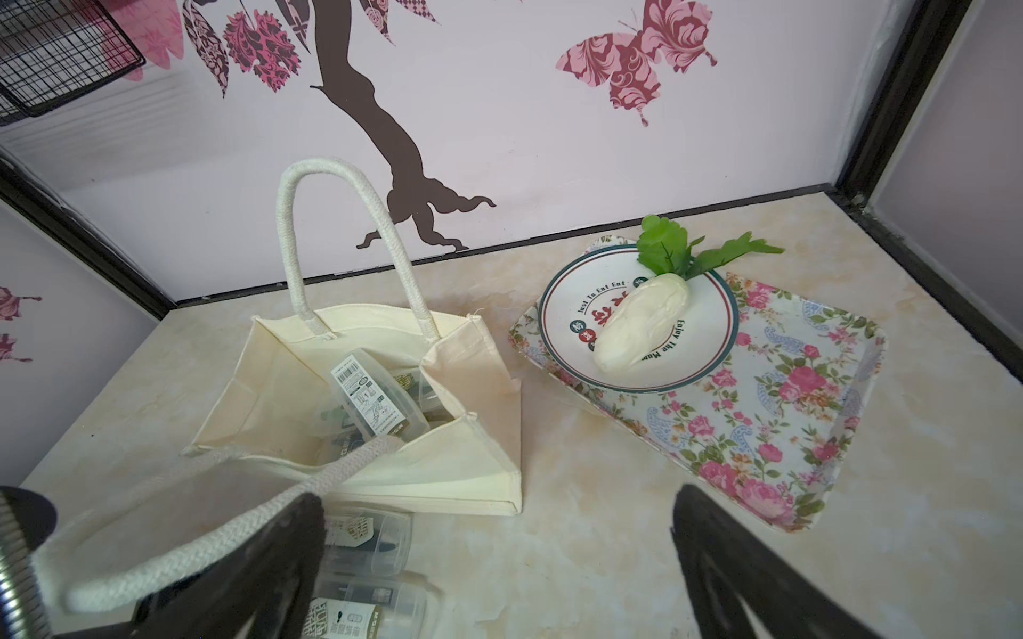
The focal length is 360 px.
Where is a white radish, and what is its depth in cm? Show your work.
Position in the image: (641, 325)
Edge pixels: (603, 371), (679, 276)
Apparent span = √((679 − 603)² + (371 − 276)²) = 122 px
Real span ≈ 12.5 cm
Distance = focal length × real span / apparent span = 360 × 12.5 / 122 = 36.9 cm
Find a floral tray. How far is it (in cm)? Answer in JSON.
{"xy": [758, 427], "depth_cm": 30.7}
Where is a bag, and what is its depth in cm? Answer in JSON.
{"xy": [453, 471], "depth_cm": 28.9}
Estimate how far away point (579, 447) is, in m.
0.336
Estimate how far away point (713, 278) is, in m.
0.388
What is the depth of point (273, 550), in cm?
7.6
